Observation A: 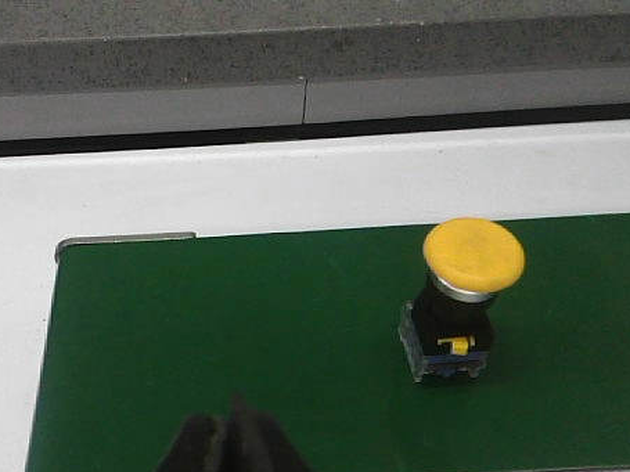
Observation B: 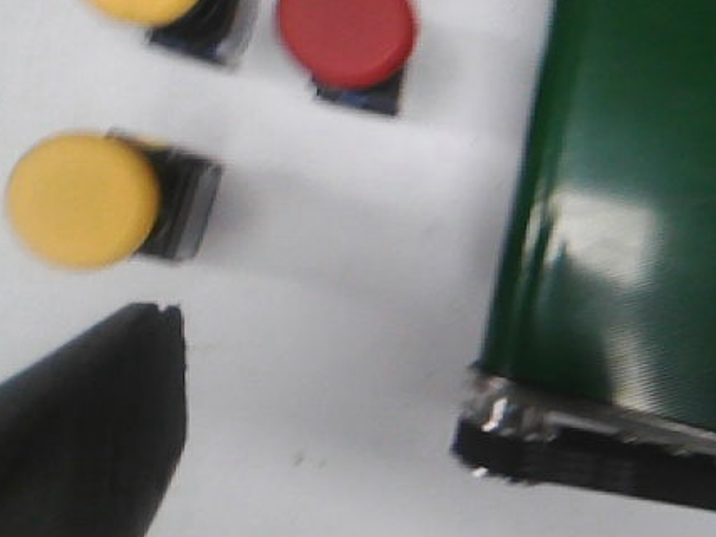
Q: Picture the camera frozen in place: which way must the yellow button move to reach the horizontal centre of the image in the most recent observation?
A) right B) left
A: A)
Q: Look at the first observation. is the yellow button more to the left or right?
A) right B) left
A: A)
